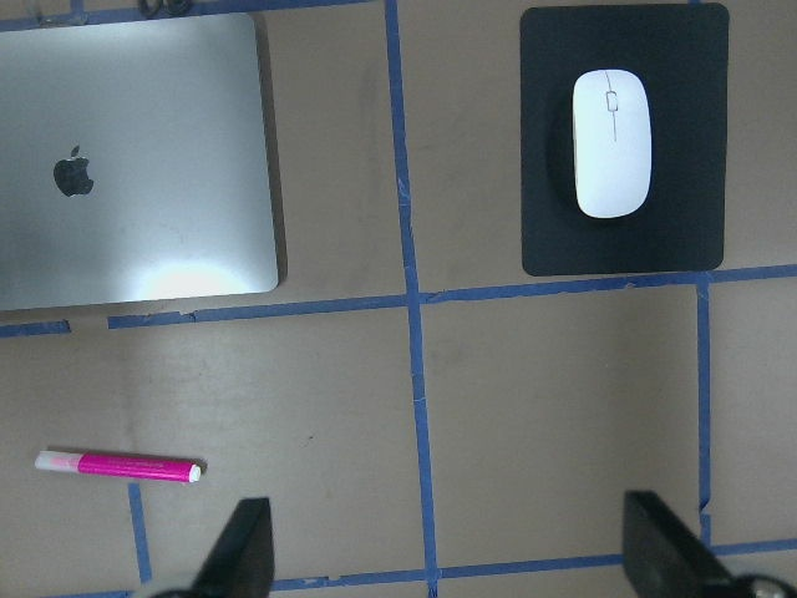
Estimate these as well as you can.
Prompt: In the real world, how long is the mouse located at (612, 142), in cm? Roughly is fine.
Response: about 11 centimetres

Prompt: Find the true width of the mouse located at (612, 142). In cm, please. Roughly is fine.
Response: about 6 centimetres

